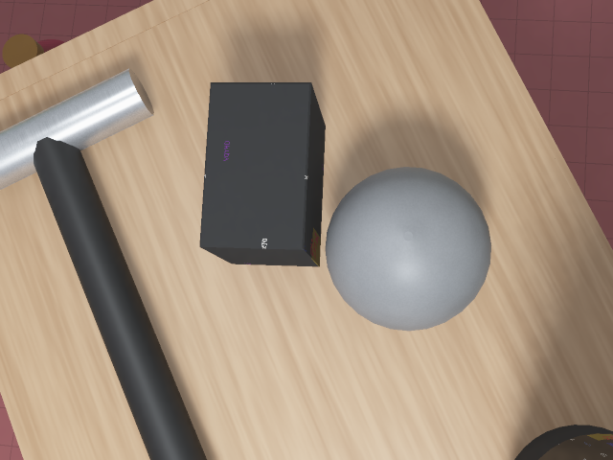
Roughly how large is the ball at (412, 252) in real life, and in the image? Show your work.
Real size ≈ 7.1 cm
Opposite edges: (350, 190), (466, 306)
Apparent size = √((466 - 350)² + (306 - 190)²) = 164 px
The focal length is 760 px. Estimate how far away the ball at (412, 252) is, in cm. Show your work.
Depth = focal length × real size / apparent size = 760 × 7.1 / 164 = 32.9 cm
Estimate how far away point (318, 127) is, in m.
0.365
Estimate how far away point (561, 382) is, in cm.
36.4
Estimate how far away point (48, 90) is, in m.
0.421
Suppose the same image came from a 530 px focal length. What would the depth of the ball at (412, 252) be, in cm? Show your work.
Depth = focal length × real size / apparent size = 530 × 7.1 / 164 = 22.9 cm
